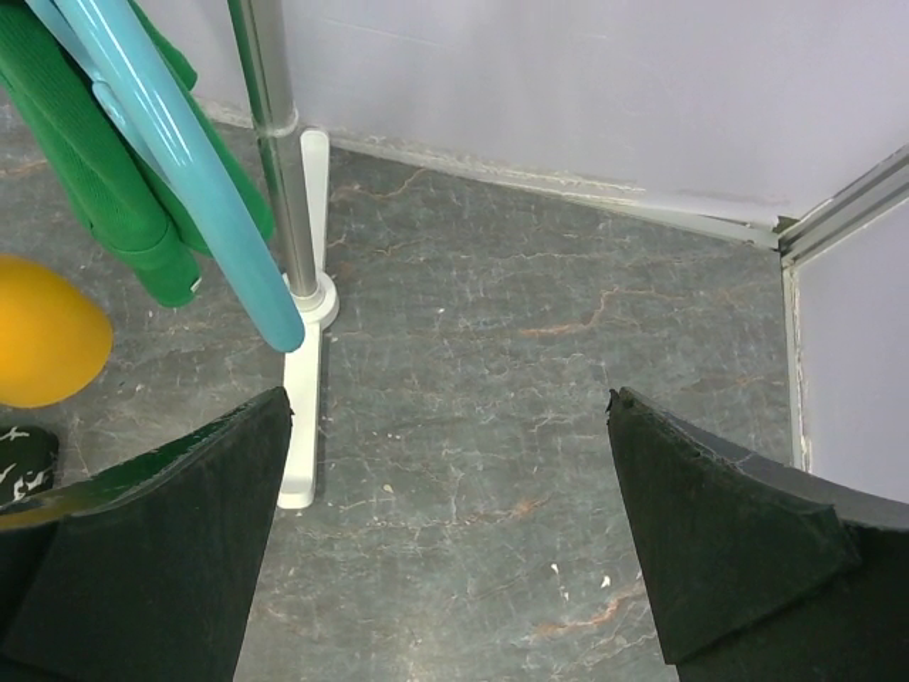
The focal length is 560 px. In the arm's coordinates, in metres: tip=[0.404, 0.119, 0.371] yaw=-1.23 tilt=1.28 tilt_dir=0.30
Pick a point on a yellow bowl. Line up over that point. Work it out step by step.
Yellow bowl: pixel (54, 333)
Going straight down, the gripper lands at: (393, 517)
Gap right in the picture ~ -0.211 m
Gap up in the picture ~ 0.088 m
Picture right, in the arm's axes = (cos(yaw), sin(yaw)) = (cos(-1.23), sin(-1.23)) = (0.334, -0.942)
Picture up, in the arm's axes = (-sin(yaw), cos(yaw)) = (0.942, 0.334)
Move = gap right * picture right + gap up * picture up = -0.211 * (0.334, -0.942) + 0.088 * (0.942, 0.334) = (0.012, 0.228) m
Goal = tip + move = (0.404, 0.119) + (0.012, 0.228) = (0.416, 0.347) m
Length of the move = sqrt(0.012**2 + 0.228**2) = 0.228 m
Lined up before the move (within 0.02 m)? 0.228 >= 0.02, so no
